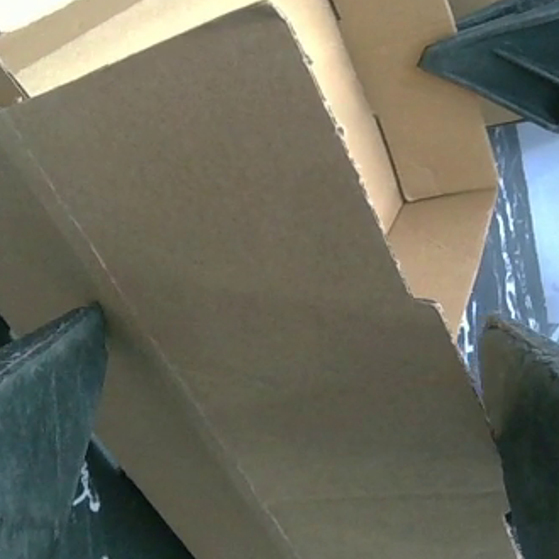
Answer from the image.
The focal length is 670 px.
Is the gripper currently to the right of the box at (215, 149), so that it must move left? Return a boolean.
true

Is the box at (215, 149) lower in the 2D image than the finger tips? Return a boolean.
false

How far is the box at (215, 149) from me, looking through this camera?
0.112m

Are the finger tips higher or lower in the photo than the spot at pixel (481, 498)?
higher

